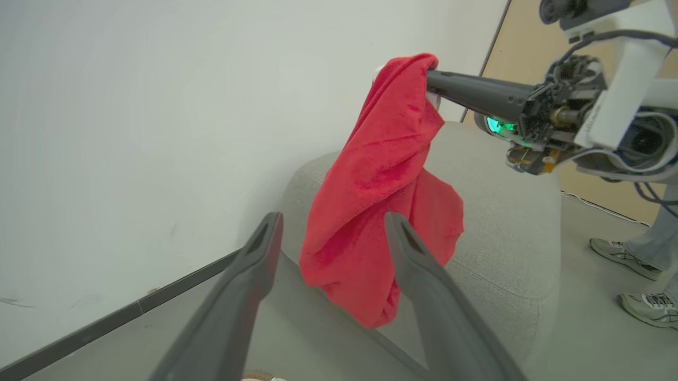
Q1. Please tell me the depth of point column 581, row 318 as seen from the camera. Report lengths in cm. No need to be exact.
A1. 74

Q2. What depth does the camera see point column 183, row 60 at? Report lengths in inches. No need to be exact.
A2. 16

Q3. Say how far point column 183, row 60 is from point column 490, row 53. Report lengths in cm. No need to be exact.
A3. 191

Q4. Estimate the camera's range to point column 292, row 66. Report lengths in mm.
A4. 562

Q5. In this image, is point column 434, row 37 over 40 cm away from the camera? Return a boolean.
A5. True

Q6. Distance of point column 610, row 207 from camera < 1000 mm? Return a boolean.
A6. False

